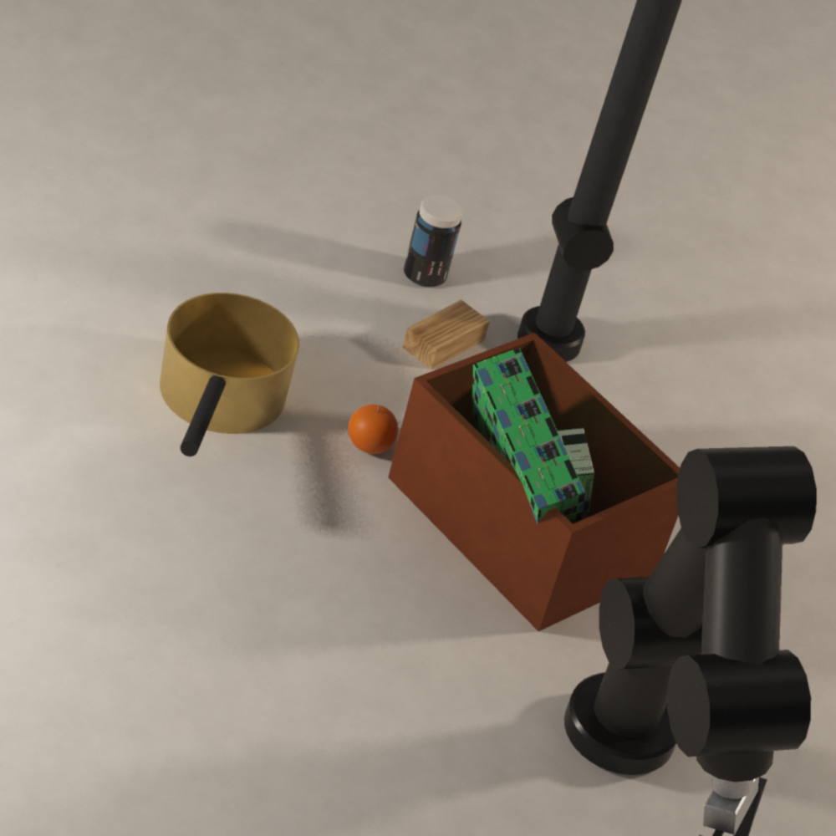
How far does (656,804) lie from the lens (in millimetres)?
2717

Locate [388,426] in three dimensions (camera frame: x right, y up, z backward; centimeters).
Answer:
(-3.8, -1.1, -303.0)

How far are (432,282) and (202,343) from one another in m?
0.372

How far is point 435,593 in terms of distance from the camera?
2897 mm

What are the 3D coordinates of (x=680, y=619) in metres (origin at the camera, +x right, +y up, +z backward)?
(0.285, -0.218, -2.584)

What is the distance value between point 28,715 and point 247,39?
143.5cm

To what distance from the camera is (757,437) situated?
3.244m

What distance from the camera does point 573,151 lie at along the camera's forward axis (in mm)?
3671

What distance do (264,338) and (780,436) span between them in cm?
71.9

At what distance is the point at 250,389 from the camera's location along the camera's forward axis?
2990 millimetres

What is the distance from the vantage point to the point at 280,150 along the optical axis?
3.518 metres

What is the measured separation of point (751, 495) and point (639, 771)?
47.3 centimetres

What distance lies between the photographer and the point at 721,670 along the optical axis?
234.9 centimetres

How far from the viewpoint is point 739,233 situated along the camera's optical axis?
3.596 meters

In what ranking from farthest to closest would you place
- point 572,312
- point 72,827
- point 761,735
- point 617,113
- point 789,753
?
point 572,312 → point 617,113 → point 789,753 → point 72,827 → point 761,735

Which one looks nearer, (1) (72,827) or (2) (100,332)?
(1) (72,827)

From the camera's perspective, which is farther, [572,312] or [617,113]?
[572,312]
